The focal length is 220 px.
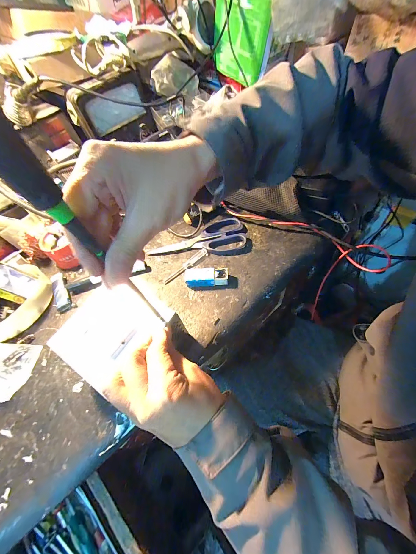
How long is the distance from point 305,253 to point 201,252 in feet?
0.568

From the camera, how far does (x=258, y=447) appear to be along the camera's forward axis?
0.589 feet

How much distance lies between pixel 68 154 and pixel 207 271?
0.496 m

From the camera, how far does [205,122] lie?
179mm

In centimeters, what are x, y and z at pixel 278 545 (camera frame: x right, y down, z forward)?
(4.8, 18.3, 15.2)

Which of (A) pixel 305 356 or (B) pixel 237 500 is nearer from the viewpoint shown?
(B) pixel 237 500

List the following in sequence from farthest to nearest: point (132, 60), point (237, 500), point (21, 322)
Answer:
point (132, 60)
point (21, 322)
point (237, 500)

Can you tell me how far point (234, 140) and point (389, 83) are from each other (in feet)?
0.543

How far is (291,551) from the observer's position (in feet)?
0.491

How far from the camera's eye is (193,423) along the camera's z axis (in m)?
0.177

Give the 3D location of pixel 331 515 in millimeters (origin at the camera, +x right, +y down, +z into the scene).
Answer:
(87, 169, 158)

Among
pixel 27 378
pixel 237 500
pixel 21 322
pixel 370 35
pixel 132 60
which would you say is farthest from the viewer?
pixel 132 60

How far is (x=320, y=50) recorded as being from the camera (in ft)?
0.757

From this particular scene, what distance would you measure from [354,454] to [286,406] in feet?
0.427

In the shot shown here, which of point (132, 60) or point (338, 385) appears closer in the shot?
point (338, 385)

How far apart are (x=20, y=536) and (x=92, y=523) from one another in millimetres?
97

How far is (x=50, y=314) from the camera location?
1.225ft

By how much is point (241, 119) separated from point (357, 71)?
0.147 metres

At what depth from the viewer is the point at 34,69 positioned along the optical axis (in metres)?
0.420

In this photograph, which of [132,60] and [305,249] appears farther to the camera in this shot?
[132,60]

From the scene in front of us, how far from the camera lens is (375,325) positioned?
369mm

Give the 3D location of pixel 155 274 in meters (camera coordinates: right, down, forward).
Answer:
(-0.091, -0.005, 0.384)

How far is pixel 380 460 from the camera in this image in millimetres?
330
